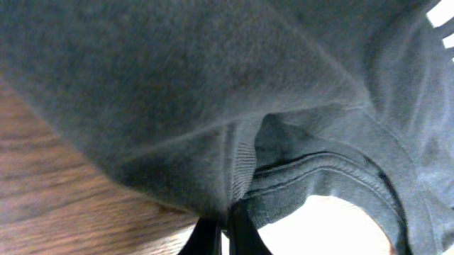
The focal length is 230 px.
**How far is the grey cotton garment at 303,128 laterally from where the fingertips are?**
right by 4.2 centimetres

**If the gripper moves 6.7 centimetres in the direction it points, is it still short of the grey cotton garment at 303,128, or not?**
no

